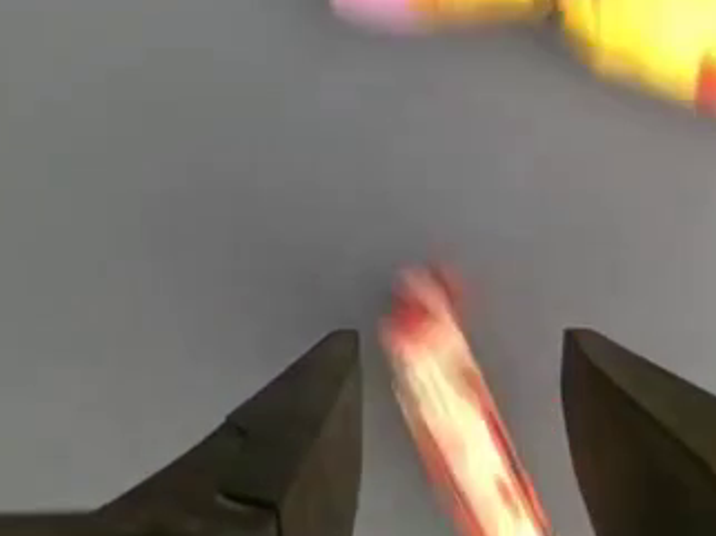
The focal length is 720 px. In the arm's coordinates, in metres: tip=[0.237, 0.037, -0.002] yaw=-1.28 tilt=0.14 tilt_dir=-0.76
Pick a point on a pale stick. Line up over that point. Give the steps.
Pale stick: at (474, 457)
Where the gripper would land: (455, 337)
Gap right in the image: about 0.003 m
Gap up in the image: about -0.020 m
Image right, in the arm's axes = (cos(yaw), sin(yaw)) = (cos(-1.28), sin(-1.28)) = (0.287, -0.958)
Image up, in the arm's axes = (-sin(yaw), cos(yaw)) = (0.958, 0.287)
Move = gap right * image right + gap up * image up = 0.003 * (0.287, -0.958) + (-0.020) * (0.958, 0.287) = (-0.018, -0.009) m
Goal = tip + move = (0.237, 0.037) + (-0.018, -0.009) = (0.219, 0.028) m
Distance to move = sqrt((-0.018)^2 + (-0.009)^2) = 0.02012 m
Lined up before moving (within 0.02 m)? 0.02012 >= 0.02, so no
